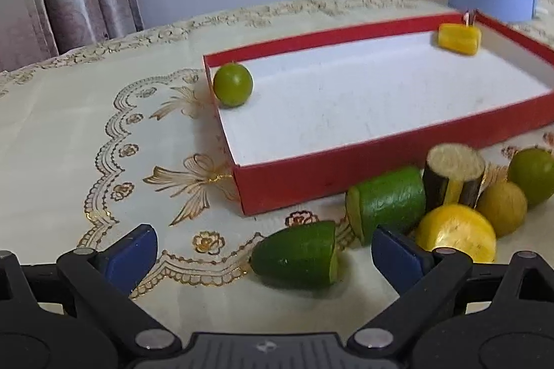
(1) To move the view from the green lime at pixel (x=233, y=83) over to the yellow fruit at pixel (x=449, y=225), should the camera pan left or right?
Solution: Right
(2) Numbering the items starting from the image's left edge, which gets number 1, the green lime at pixel (x=233, y=83) or the yellow fruit at pixel (x=449, y=225)?
Solution: The green lime
(3) Sorting by position in the frame with the lowest in the image listed first, which of the green lime at pixel (x=233, y=83) or the yellow fruit at pixel (x=449, y=225) comes first?
Solution: The yellow fruit
(4) A helper must lay a rope straight from the camera to one object. Which requires the shortest rope, the green lime at pixel (x=233, y=83) or the yellow fruit at pixel (x=449, y=225)?
Solution: The yellow fruit
(5) Using a heat-style depth colormap where near is light and far is dark, would the green lime at pixel (x=233, y=83) or the yellow fruit at pixel (x=449, y=225) be the darker patch? Answer the green lime at pixel (x=233, y=83) or the yellow fruit at pixel (x=449, y=225).
Solution: The green lime
